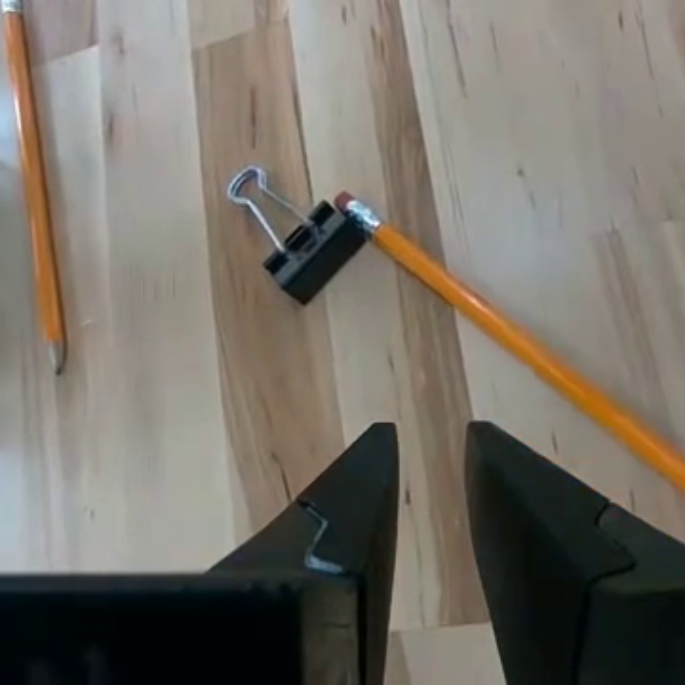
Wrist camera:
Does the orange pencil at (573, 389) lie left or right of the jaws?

Right

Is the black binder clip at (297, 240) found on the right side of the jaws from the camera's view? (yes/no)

No

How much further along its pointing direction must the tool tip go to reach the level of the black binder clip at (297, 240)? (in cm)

12.3 centimeters

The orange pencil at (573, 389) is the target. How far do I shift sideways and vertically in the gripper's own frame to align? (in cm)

Right by 4.8 centimeters; down by 2.2 centimeters

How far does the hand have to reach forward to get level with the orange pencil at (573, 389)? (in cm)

7.9 centimeters

